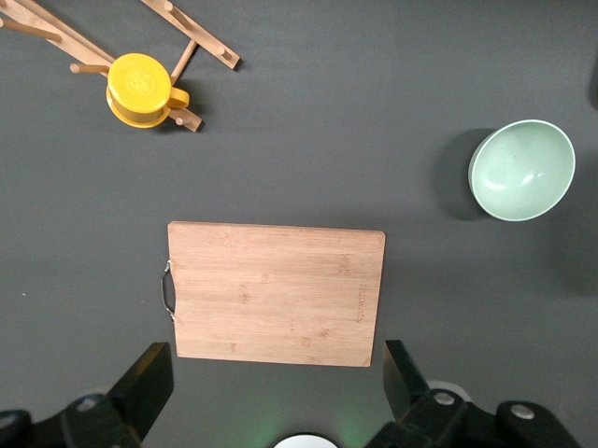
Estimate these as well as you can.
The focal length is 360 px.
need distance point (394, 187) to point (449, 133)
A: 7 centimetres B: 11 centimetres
B
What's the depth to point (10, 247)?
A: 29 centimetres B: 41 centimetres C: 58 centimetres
C
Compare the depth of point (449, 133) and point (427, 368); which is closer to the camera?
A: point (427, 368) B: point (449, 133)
B
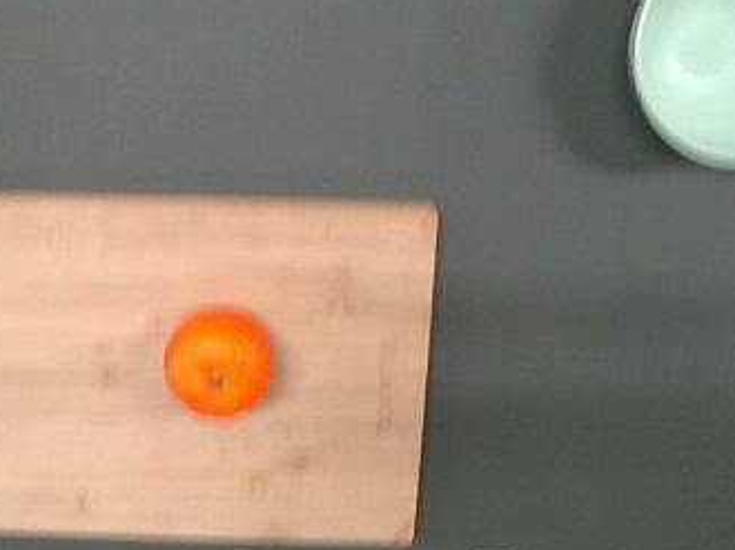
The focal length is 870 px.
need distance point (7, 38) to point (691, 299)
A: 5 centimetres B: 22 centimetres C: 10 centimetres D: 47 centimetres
D
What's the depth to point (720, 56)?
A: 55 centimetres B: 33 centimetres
A
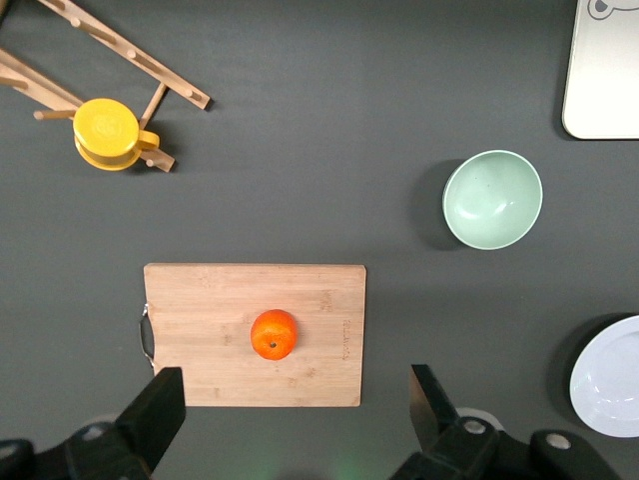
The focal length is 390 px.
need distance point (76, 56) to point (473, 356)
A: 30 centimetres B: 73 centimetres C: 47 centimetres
B
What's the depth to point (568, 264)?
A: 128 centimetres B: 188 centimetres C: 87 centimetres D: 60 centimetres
D
